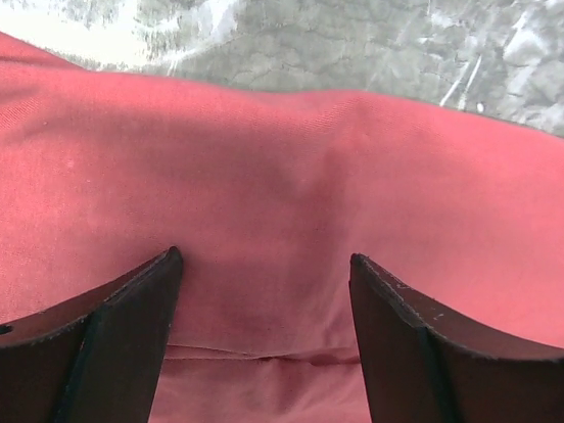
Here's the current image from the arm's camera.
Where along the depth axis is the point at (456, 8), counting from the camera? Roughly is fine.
about 0.17 meters
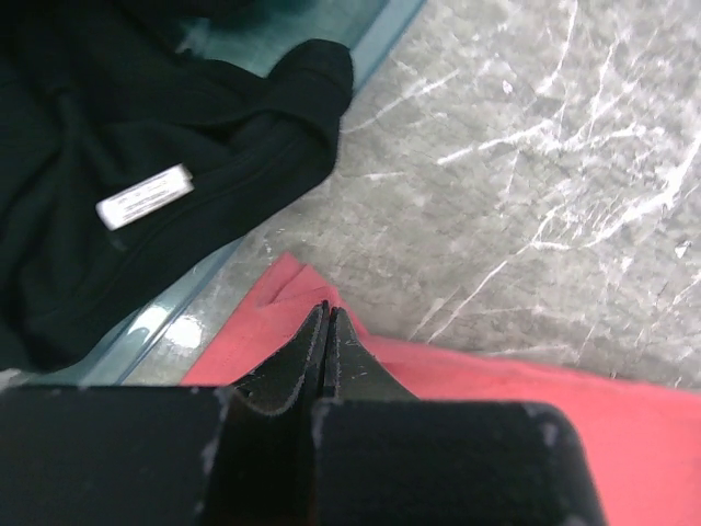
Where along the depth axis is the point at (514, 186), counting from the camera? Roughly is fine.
about 0.27 meters
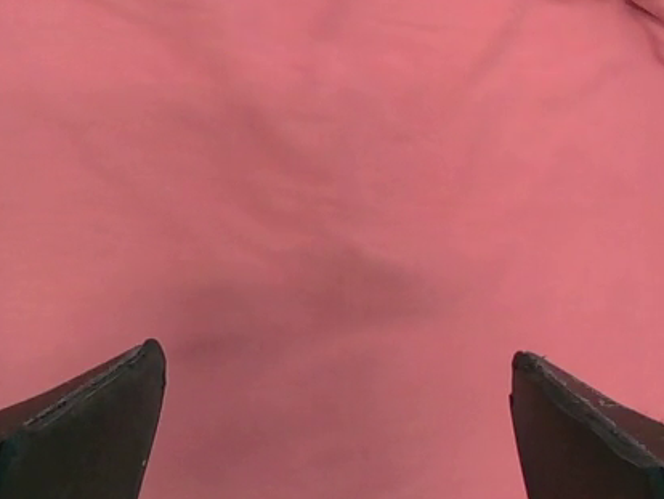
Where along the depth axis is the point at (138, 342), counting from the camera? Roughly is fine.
about 0.25 meters
